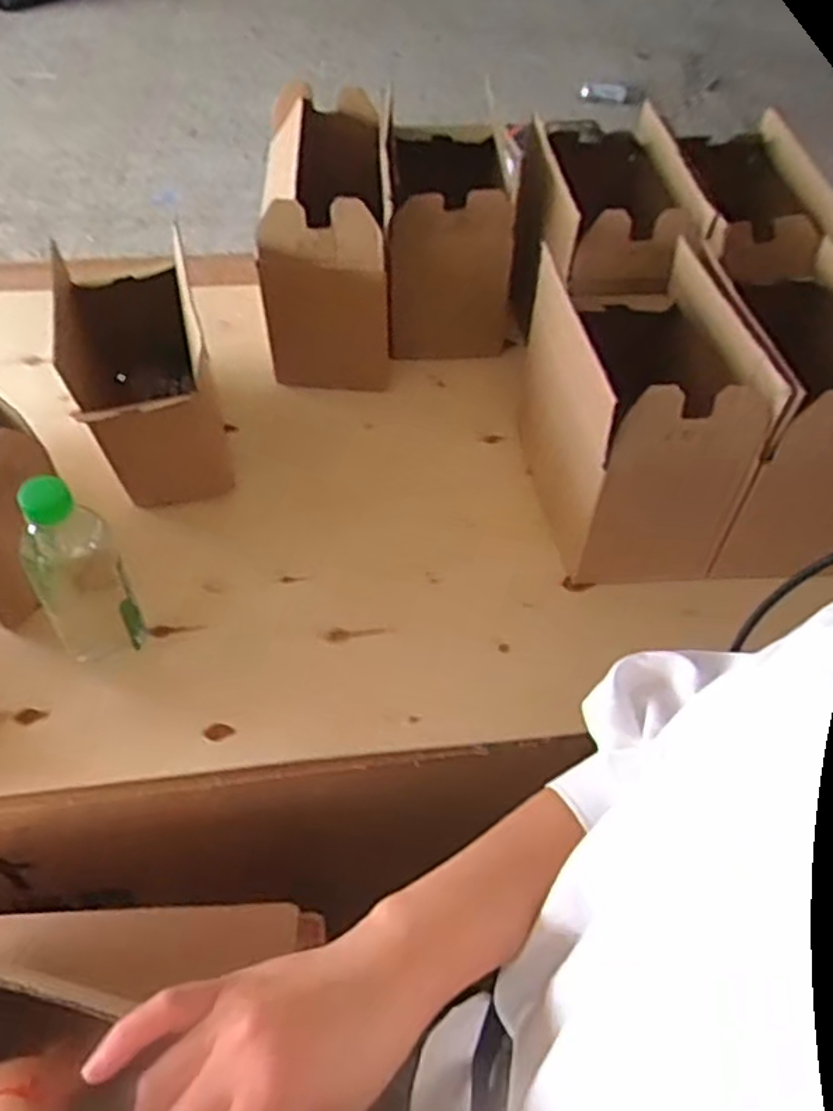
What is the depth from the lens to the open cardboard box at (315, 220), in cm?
92.7
